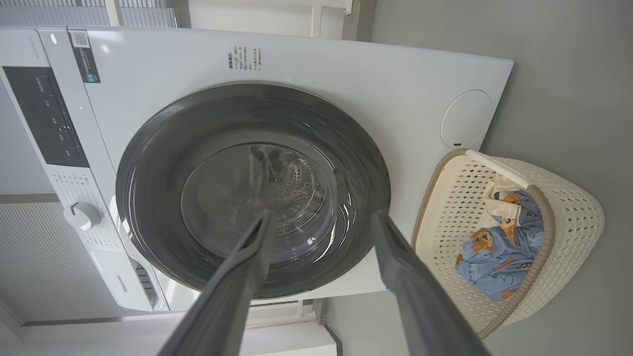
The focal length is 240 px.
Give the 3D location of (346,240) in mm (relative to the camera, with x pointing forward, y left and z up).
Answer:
(509, -64, -130)

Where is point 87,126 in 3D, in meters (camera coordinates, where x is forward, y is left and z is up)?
(0.353, 0.339, 0.076)

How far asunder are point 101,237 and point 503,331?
79.2cm

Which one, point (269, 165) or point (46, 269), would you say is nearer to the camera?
point (269, 165)

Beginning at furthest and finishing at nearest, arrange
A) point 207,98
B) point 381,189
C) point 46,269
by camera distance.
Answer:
1. point 46,269
2. point 381,189
3. point 207,98

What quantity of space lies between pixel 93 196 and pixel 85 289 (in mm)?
1720

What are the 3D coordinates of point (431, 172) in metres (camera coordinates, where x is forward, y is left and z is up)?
(0.490, -0.232, 0.009)

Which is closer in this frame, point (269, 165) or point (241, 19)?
point (269, 165)

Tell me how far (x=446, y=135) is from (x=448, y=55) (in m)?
0.139

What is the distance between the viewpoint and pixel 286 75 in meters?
0.358

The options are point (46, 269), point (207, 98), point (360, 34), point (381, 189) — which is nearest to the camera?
point (207, 98)

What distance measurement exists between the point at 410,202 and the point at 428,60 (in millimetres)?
274

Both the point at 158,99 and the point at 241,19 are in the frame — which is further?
the point at 241,19

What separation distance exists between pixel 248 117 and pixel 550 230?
0.388 metres

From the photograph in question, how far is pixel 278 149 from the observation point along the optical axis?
448 mm

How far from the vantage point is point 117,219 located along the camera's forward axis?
44.0 cm

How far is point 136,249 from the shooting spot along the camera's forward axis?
1.575 ft

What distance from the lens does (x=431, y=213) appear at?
495 millimetres

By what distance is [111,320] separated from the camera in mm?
1677

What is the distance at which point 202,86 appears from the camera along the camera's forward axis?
34.9 cm

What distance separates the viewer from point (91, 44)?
0.301 meters

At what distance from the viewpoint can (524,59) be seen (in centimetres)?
40.5

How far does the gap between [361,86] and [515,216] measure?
0.922 ft
